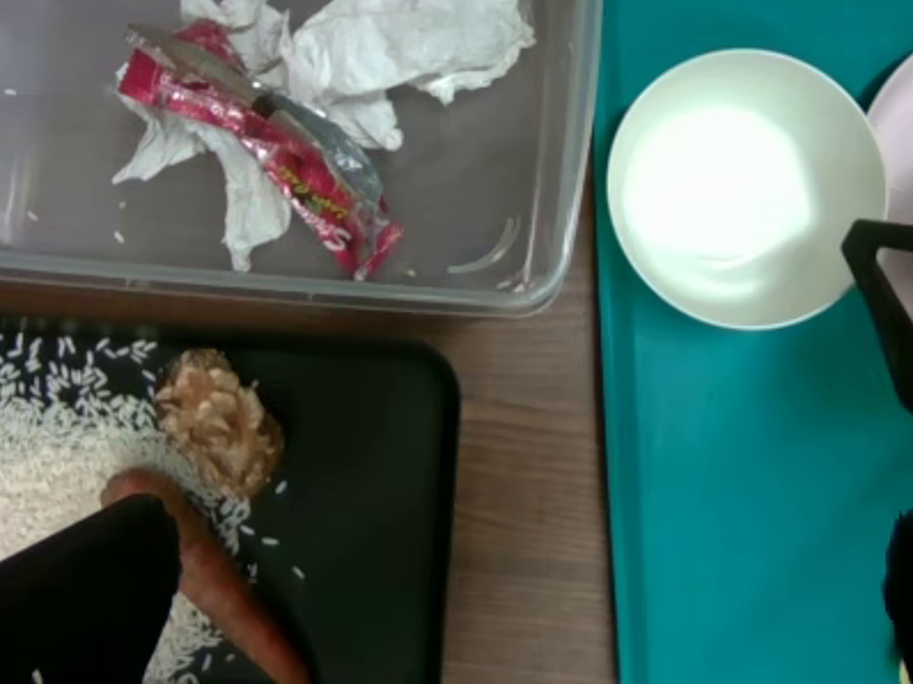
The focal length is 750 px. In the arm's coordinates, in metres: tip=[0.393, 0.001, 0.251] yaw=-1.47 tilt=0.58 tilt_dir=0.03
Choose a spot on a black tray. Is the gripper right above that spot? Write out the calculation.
Black tray: pixel (361, 395)
Going straight down, the gripper lands at: (505, 414)
Error right in the image ≈ -0.067 m
Error up in the image ≈ 0.008 m
Image right, in the arm's axes = (cos(yaw), sin(yaw)) = (cos(-1.47), sin(-1.47)) = (0.101, -0.995)
Image up, in the arm's axes = (-sin(yaw), cos(yaw)) = (0.995, 0.101)
Move = error right × image right + error up × image up = -0.067 × (0.101, -0.995) + 0.008 × (0.995, 0.101) = (0.001, 0.067) m
New position = tip + move = (0.393, 0.001) + (0.001, 0.067) = (0.394, 0.068) m
Distance to move = √(0.001² + 0.067²) = 0.067 m
Lined up (within 0.02 m)? 0.067 ≥ 0.02, so no
